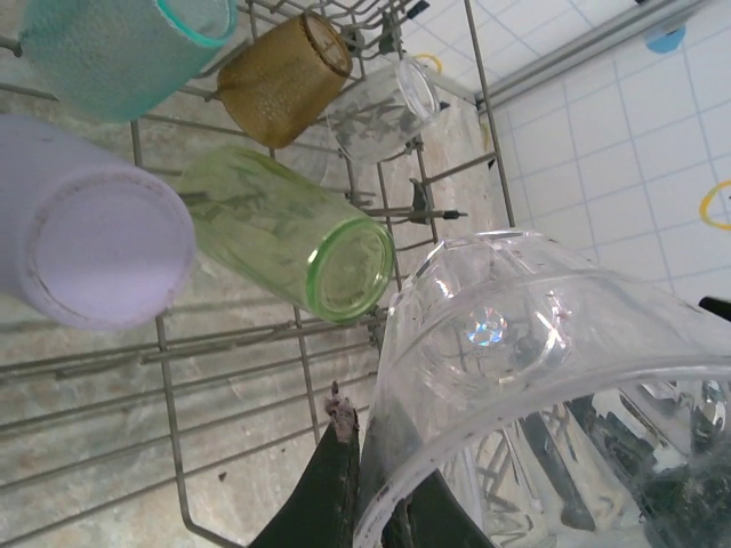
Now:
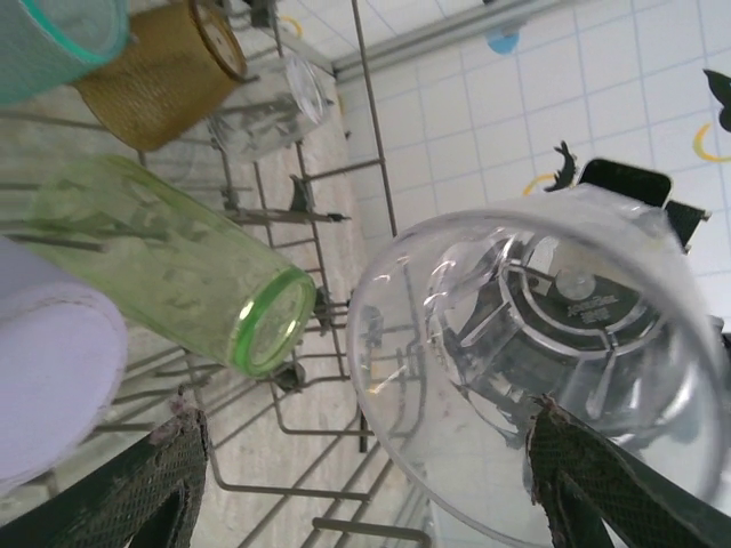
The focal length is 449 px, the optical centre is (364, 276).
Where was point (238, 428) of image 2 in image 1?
hidden
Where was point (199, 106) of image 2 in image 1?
[311, 102]
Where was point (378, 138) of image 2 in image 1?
[495, 133]
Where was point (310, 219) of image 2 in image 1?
[429, 218]
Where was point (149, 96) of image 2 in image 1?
[270, 96]
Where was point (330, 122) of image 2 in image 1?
[470, 146]
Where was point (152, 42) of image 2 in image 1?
[273, 51]
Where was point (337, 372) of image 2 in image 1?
hidden
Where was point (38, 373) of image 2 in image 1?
[116, 237]
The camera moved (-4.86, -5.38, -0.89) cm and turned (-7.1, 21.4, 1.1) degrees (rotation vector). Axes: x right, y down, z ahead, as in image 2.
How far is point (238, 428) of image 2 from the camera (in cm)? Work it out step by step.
Match in image 1: hidden, so can't triangulate
Depth ~ 40.8 cm
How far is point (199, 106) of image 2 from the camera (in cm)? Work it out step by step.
Match in image 1: (311, 102)
Lens distortion: small
Corrected for the turn = (311, 102) rotated by (7.1, -21.4, -1.1) degrees = (109, 8)
Parallax in y = 8 - 106 = -98 px
Pixels from centre = 8 - 276 = -268 px
Depth = (focal length * move down - pixels from centre * move ahead) / parallax = (449 * (-5.38) - (-268) * (-0.89)) / (-98) = (-2415.62 - 238.52) / (-98) = -2654.14 / (-98) = 27.1 cm
